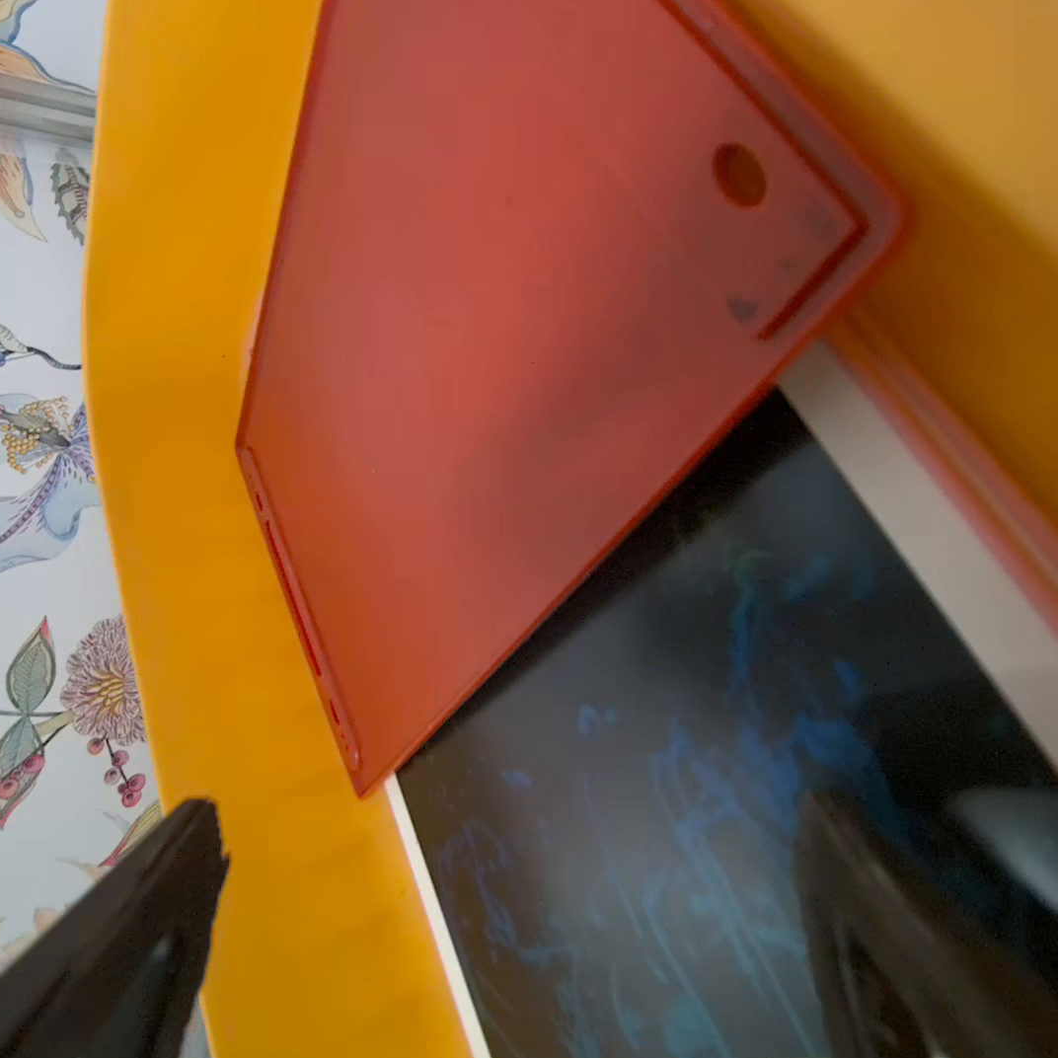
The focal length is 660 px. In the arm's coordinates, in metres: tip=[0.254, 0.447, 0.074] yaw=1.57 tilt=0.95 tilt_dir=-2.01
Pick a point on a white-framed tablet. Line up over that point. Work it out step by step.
White-framed tablet: pixel (701, 775)
Spot straight below the gripper: (686, 754)
Gap right in the picture ≈ 0.003 m
Gap up in the picture ≈ -0.003 m
Picture right, in the arm's axes = (cos(yaw), sin(yaw)) = (cos(1.57), sin(1.57)) = (0.001, 1.000)
Picture up, in the arm's axes = (-sin(yaw), cos(yaw)) = (-1.000, 0.001)
Move = gap right × picture right + gap up × picture up = 0.003 × (0.001, 1.000) + (-0.003) × (-1.000, 0.001) = (0.003, 0.003) m
Target = tip + move = (0.254, 0.447) + (0.003, 0.003) = (0.257, 0.450) m
Distance to move = √(0.003² + 0.003²) = 0.004 m
Lined up to begin with (within 0.02 m)? 0.004 < 0.02, so yes
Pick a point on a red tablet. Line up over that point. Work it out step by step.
Red tablet: pixel (526, 314)
Spot straight below the gripper: (686, 754)
Gap right in the picture ≈ -0.030 m
Gap up in the picture ≈ 0.075 m
Picture right, in the arm's axes = (cos(yaw), sin(yaw)) = (cos(1.57), sin(1.57)) = (0.001, 1.000)
Picture up, in the arm's axes = (-sin(yaw), cos(yaw)) = (-1.000, 0.001)
Move = gap right × picture right + gap up × picture up = -0.030 × (0.001, 1.000) + 0.075 × (-1.000, 0.001) = (-0.075, -0.030) m
Target = tip + move = (0.254, 0.447) + (-0.075, -0.030) = (0.179, 0.417) m
Distance to move = √((-0.075)² + (-0.030)²) = 0.081 m
Lined up to begin with (within 0.02 m)? 0.081 ≥ 0.02, so no
